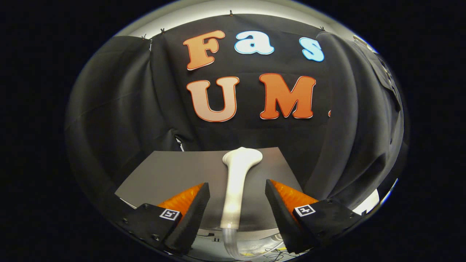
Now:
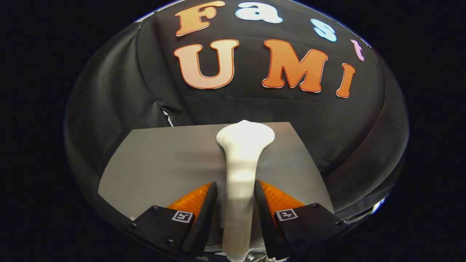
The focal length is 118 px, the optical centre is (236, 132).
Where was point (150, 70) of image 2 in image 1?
[165, 100]
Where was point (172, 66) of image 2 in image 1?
[184, 98]
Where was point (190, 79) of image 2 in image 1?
[200, 112]
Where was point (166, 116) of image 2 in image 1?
[179, 143]
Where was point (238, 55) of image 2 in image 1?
[239, 91]
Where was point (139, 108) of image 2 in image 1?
[155, 133]
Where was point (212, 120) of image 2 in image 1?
[217, 147]
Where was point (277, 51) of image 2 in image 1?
[270, 85]
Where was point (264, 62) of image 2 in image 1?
[260, 96]
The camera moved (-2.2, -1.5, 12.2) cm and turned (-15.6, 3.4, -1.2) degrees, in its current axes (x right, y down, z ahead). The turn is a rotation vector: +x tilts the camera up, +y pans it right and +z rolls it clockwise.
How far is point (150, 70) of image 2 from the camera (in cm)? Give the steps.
Same point in image 1: (165, 100)
Lens distortion: too large to triangulate
Depth by eye ≈ 47.9 cm
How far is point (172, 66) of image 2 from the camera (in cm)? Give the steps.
Same point in image 1: (184, 98)
Lens distortion: too large to triangulate
Depth by eye ≈ 52.3 cm
